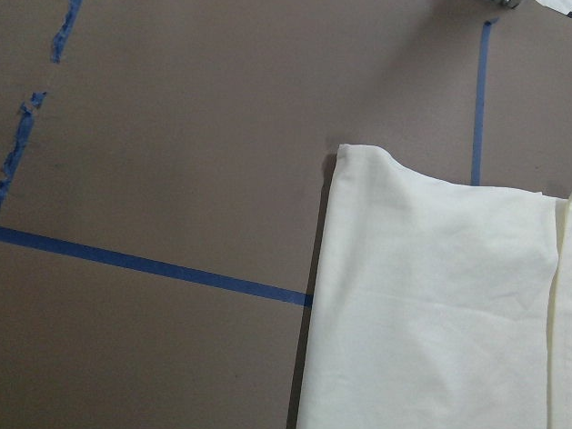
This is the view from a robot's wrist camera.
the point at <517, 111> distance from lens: 45.8 cm
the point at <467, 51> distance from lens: 46.0 cm
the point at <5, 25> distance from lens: 34.0 cm
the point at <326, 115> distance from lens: 39.6 cm
